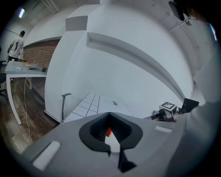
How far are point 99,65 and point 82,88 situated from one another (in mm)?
411

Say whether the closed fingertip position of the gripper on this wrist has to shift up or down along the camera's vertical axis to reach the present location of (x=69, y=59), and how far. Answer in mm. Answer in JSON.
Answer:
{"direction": "up", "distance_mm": 376}

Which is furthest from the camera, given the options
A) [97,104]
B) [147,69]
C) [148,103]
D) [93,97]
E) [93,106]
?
[148,103]

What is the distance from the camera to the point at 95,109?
0.289 meters

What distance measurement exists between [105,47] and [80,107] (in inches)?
31.23

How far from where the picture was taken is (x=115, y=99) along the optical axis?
0.732 meters

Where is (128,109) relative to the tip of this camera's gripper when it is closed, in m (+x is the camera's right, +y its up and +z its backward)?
(0.175, -0.157, -0.374)

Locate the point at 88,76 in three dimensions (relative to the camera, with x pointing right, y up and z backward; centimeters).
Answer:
(-30.5, 16.3, -67.6)

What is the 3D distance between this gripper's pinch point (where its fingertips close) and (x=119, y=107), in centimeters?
36.8

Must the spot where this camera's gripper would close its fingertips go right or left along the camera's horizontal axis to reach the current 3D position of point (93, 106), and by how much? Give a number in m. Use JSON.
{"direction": "left", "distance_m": 0.114}

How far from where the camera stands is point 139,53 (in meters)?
0.581

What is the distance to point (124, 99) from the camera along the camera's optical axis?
742 mm

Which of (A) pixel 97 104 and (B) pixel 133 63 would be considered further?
(B) pixel 133 63

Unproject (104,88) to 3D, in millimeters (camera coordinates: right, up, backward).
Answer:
(-81, -8, -708)

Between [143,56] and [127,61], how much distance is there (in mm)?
252

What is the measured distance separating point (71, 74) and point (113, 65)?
0.574 meters

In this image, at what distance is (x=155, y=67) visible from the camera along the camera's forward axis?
2.276 ft

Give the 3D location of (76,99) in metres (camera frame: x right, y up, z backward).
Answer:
(-0.528, -0.170, -0.712)

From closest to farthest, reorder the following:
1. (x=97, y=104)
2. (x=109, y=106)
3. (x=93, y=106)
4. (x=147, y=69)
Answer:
(x=93, y=106) → (x=97, y=104) → (x=109, y=106) → (x=147, y=69)

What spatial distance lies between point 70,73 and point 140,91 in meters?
1.021

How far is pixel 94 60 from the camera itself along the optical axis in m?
0.650

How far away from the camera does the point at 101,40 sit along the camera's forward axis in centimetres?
58.6

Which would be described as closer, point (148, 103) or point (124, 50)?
point (124, 50)

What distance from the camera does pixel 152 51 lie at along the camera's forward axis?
20.11 inches

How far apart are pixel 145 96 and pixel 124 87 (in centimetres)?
41.9

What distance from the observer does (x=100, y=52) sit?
638 mm

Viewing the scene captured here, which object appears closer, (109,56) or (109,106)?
(109,106)
